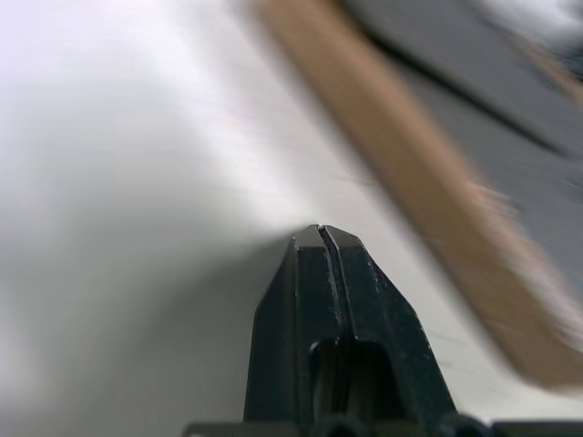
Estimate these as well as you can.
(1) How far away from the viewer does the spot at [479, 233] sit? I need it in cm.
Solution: 10.1 cm.
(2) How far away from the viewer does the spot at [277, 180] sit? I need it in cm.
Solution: 11.1 cm.
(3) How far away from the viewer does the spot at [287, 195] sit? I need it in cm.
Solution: 11.1 cm.
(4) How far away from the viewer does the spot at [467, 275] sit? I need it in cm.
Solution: 10.6 cm.
